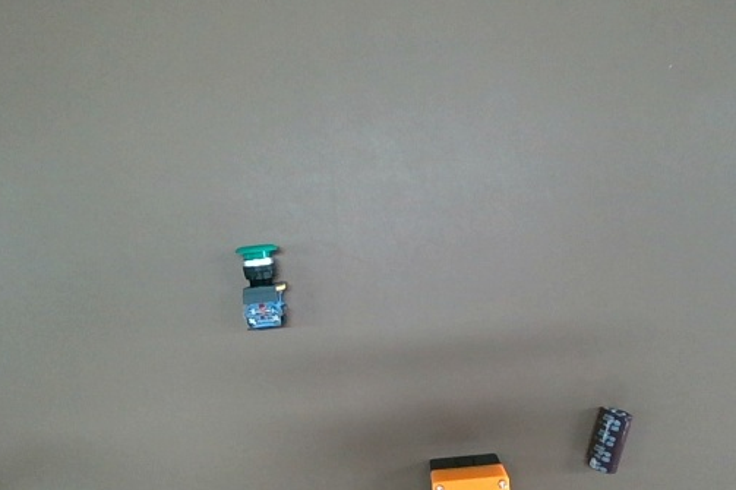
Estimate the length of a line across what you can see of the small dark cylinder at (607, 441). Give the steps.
Physical size ≈ 6.7 cm
Endpoints: (598, 472), (617, 408)
Size in pixels = sqrt((617 - 598)^2 + (472 - 408)^2) = 67 px
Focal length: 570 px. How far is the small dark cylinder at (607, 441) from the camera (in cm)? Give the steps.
Distance from the camera = focal length * physical size / size in pixels = 570 * 6.7 / 67 = 57.0 cm
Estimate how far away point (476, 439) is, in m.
0.584
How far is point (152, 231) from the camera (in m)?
0.548
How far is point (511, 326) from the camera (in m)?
0.568
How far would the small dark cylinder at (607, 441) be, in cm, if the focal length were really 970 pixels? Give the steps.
Distance from the camera = focal length * physical size / size in pixels = 970 * 6.7 / 67 = 97.0 cm
